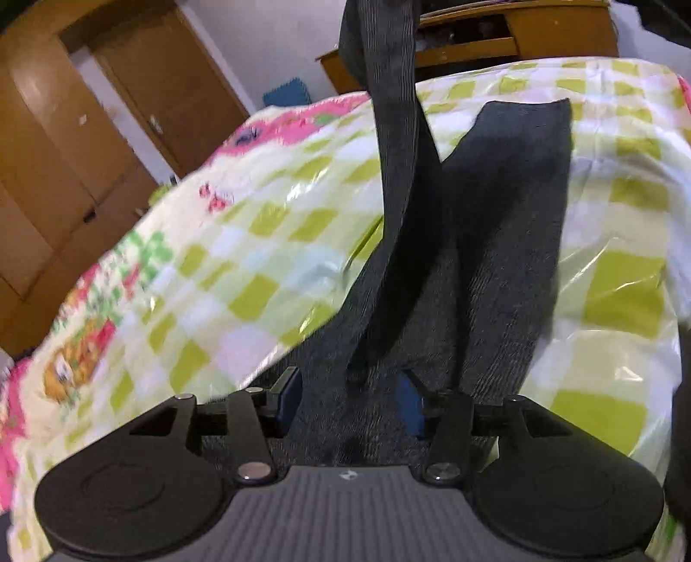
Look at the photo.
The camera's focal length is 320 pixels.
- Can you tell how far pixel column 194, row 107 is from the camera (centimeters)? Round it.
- 226 centimeters.
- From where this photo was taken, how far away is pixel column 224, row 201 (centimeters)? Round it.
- 60 centimeters.
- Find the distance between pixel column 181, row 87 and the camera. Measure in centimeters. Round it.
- 211 centimeters.
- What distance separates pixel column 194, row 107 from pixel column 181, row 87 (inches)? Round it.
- 10 inches.
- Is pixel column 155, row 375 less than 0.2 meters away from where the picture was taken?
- No.
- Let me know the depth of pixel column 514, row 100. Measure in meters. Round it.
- 0.40 meters.
